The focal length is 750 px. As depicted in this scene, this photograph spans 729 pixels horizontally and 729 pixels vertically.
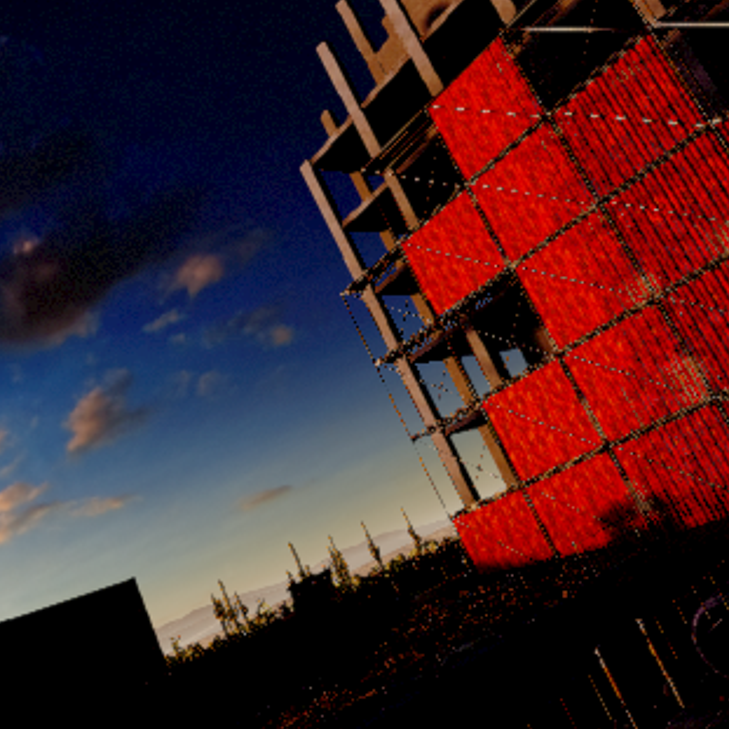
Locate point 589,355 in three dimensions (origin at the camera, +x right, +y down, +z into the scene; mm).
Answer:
(8176, -158, 30460)

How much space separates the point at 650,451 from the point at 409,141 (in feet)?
56.2

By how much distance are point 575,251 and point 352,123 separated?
1471 centimetres

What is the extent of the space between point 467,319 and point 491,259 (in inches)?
153

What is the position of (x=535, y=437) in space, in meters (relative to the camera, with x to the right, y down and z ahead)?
(6.66, 3.13, 32.00)

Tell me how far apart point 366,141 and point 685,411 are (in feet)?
64.2

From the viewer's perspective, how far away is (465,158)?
33.1 metres

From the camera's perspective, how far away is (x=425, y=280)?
34708 mm

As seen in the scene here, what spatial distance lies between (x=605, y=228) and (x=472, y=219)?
5079 millimetres

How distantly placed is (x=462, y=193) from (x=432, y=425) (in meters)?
10.0

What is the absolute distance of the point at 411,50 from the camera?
36.7m

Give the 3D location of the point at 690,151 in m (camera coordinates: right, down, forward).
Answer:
(10.88, -7.15, 29.31)

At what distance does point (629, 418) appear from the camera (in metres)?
29.7

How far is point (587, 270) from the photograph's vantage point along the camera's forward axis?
30.3 metres

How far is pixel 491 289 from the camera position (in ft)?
111

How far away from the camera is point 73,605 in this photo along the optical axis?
56.2ft

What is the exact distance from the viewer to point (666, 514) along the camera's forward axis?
29.1 m

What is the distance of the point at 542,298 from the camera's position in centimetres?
3146
